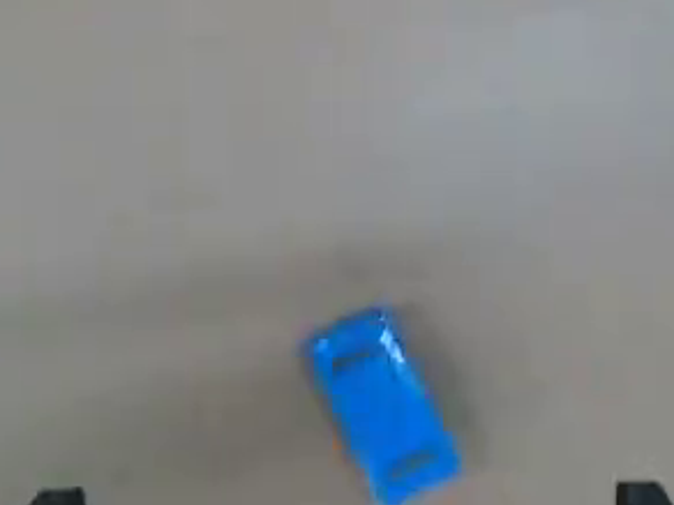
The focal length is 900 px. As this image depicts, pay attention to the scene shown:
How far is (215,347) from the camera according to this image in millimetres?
575

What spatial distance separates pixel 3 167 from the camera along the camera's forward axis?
0.579 meters

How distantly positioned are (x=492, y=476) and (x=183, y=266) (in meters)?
0.233

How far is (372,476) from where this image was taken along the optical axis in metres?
0.540

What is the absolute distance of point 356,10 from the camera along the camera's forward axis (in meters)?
0.545

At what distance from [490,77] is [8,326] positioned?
1.123ft

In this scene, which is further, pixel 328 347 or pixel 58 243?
pixel 58 243

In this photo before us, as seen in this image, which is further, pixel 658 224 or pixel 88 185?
pixel 88 185

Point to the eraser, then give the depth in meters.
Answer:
(379, 406), 0.535 meters

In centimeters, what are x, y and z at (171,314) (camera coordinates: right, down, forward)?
(-10.2, 3.8, 57.6)

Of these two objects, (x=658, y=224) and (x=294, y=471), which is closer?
(x=658, y=224)

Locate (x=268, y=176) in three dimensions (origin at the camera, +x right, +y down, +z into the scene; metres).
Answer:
(-0.041, -0.048, 0.561)

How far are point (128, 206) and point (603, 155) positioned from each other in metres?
0.298

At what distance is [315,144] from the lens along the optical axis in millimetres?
556

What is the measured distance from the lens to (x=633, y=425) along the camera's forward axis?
55.1cm

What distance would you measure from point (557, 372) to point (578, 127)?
0.499 feet

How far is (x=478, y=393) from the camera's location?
55.9 centimetres

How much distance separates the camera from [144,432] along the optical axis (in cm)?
58.6
